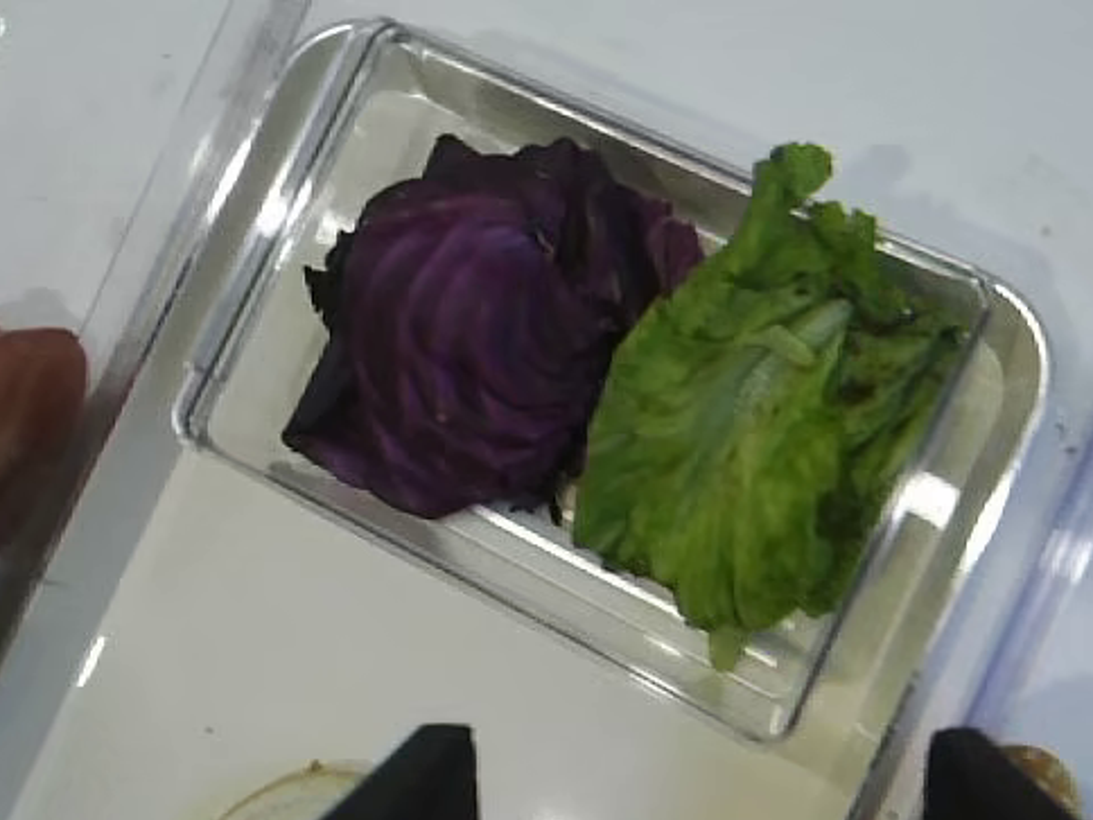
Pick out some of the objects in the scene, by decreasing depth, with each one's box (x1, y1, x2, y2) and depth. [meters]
clear plastic tray: [176, 20, 1046, 739], 0.365 m
purple cabbage: [282, 136, 702, 517], 0.307 m
green lettuce: [574, 145, 962, 669], 0.306 m

